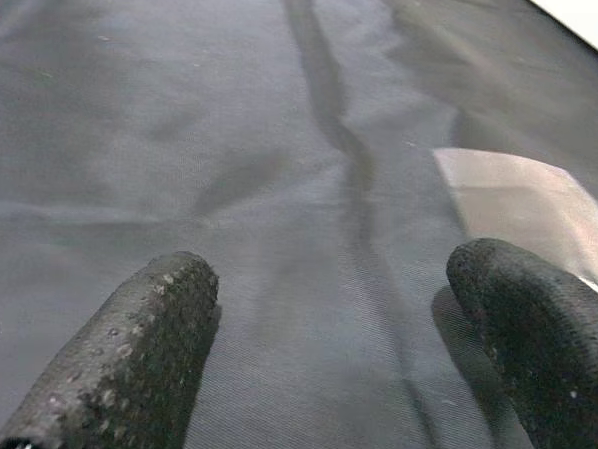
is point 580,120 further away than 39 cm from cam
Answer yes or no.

no

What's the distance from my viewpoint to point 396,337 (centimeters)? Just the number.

11.7

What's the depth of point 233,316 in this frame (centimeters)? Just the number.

11.9

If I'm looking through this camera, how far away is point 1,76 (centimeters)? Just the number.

18.8

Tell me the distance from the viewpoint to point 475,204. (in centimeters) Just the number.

16.2

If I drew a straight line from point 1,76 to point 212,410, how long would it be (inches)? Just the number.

7.2

